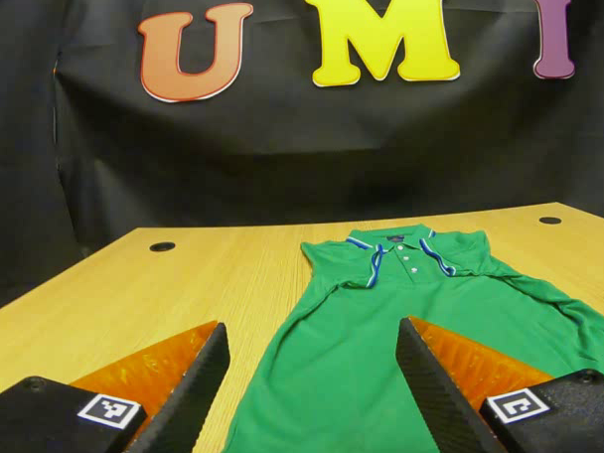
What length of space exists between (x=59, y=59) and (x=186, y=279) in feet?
2.801

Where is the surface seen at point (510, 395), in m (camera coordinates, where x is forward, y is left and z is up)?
(0.069, -0.061, -0.062)

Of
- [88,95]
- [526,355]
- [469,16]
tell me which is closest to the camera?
[526,355]

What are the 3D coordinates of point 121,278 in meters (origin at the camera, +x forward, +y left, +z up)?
(0.488, 0.313, -0.113)

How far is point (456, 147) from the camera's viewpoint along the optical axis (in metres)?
0.664

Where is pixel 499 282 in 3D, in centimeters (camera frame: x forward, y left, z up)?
(38.2, -27.4, -10.0)

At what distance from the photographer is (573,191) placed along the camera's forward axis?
0.609m

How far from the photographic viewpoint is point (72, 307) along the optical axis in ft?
1.255

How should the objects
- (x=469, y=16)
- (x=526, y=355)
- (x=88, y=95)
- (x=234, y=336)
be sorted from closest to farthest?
(x=526, y=355) < (x=234, y=336) < (x=469, y=16) < (x=88, y=95)

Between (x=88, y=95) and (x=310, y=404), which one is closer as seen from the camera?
(x=310, y=404)

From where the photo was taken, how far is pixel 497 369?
0.295 ft

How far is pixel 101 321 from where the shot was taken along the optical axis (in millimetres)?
364

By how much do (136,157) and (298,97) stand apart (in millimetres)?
462

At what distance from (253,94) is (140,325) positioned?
1.989 feet

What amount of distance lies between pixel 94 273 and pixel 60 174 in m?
0.469

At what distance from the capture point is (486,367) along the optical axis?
0.306ft

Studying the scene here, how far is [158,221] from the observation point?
81.9 centimetres

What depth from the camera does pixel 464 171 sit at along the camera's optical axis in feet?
2.249

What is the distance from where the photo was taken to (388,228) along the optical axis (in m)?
0.619

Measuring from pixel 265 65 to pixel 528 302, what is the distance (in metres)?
0.752

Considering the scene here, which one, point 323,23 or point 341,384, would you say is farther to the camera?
point 323,23

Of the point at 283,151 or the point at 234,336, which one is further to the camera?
the point at 283,151

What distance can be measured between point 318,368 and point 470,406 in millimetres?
246
